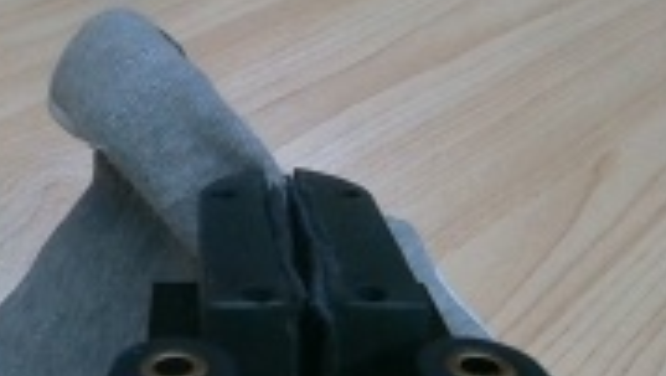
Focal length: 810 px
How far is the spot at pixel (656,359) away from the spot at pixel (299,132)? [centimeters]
around 11.6 centimeters
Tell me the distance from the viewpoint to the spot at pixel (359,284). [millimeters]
around 86 millimeters
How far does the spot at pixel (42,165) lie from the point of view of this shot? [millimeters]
around 213 millimeters
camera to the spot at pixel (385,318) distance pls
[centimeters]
around 8.3 centimeters
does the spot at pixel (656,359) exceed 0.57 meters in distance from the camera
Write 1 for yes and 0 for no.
0
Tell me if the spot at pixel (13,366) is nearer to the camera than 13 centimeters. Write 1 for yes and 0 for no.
0
